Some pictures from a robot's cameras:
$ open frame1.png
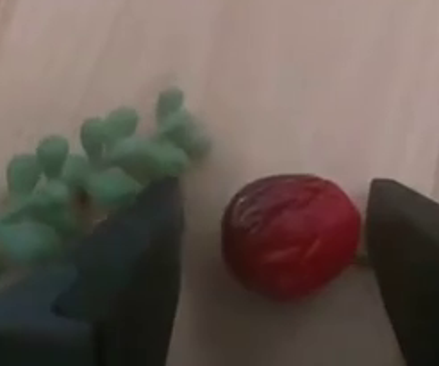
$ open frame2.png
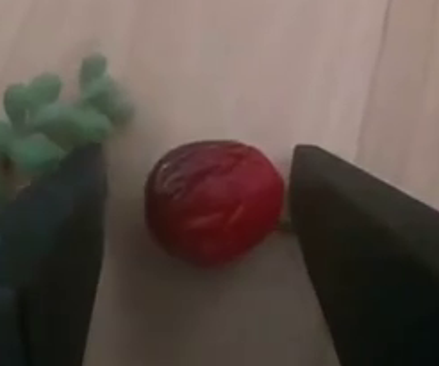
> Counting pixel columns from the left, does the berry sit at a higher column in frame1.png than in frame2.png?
Yes
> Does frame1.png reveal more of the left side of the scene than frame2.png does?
Yes
